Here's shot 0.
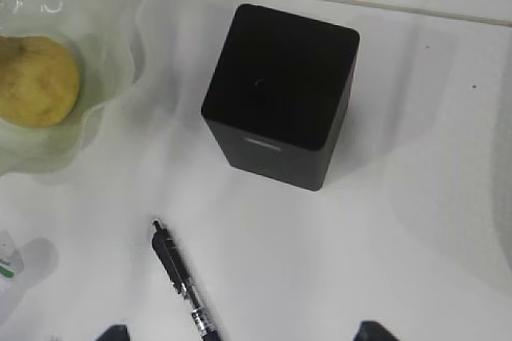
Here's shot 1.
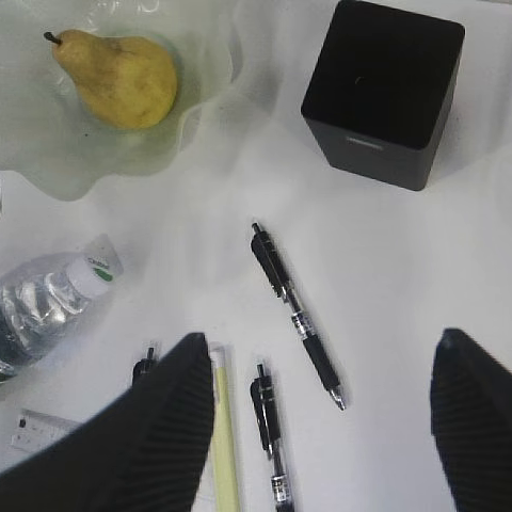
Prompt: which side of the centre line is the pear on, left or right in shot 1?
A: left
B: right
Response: A: left

